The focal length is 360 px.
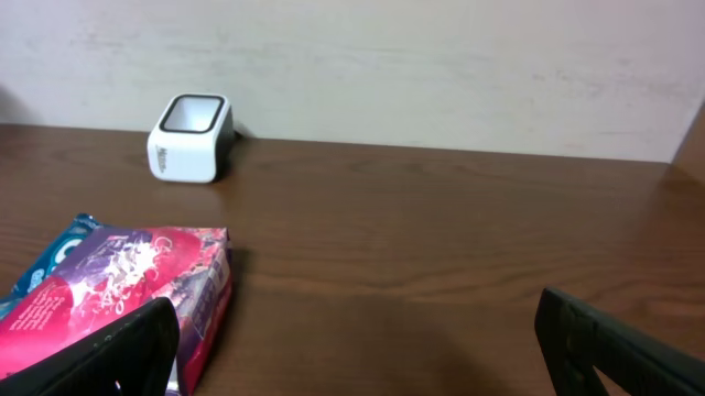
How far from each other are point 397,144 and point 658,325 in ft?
1.332

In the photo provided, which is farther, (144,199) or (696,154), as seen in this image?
(696,154)

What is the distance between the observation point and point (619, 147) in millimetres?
593

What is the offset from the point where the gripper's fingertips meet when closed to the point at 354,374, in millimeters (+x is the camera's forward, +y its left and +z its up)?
(160, -4, -93)

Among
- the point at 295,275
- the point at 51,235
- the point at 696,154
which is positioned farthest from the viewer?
the point at 696,154

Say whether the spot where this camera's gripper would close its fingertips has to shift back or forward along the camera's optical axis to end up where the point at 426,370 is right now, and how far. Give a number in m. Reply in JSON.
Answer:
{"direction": "forward", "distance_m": 0.164}

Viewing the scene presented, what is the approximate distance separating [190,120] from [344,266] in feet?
0.975

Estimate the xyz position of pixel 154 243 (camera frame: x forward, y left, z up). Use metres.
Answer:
(0.277, 0.151, -0.037)

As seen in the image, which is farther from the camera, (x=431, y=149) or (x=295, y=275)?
(x=431, y=149)

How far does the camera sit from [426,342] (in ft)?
0.917

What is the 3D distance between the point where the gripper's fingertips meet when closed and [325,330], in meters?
0.204

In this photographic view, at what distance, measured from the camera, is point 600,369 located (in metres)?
0.071

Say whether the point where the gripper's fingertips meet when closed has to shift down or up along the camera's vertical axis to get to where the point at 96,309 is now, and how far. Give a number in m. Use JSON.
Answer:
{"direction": "down", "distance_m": 0.035}

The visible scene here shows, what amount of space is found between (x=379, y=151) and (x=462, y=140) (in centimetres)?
14.1

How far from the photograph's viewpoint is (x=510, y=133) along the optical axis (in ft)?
1.930

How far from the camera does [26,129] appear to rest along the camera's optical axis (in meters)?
0.596

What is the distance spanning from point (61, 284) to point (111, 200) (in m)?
0.219

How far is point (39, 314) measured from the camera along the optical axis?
218 millimetres

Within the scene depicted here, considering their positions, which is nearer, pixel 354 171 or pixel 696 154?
pixel 354 171

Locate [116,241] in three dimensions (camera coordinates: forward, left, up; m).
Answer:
(0.281, 0.184, -0.036)

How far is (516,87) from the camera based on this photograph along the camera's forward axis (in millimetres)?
551

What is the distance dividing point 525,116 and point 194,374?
22.46 inches

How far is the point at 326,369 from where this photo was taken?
0.257 m

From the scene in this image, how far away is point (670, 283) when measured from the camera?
348 millimetres

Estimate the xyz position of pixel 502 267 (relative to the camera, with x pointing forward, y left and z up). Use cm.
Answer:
(35.6, -15.3, -7.1)

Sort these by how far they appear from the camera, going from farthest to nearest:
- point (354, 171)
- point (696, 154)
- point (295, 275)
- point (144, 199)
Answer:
point (696, 154) > point (354, 171) > point (144, 199) > point (295, 275)

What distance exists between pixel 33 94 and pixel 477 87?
2.365 ft
